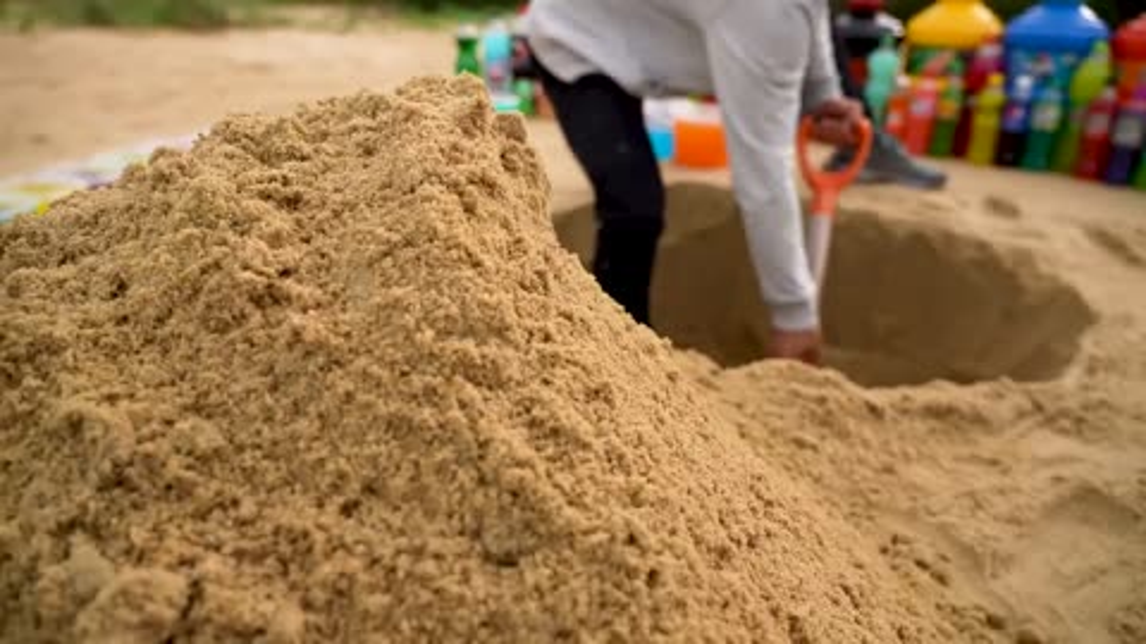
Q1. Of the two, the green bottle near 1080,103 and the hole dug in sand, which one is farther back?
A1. the green bottle

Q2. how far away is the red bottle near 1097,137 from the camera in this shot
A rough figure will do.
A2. approximately 315 centimeters

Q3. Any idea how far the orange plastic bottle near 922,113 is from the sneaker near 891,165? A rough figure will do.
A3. approximately 43 centimeters

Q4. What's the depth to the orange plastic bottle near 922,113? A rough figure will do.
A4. approximately 338 centimeters

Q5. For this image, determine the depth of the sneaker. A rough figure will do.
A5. approximately 302 centimeters

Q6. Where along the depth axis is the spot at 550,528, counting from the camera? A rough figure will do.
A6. approximately 158 centimeters

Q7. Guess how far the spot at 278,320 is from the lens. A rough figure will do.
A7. approximately 165 centimeters

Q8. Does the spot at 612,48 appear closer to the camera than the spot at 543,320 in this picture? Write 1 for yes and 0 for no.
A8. 0

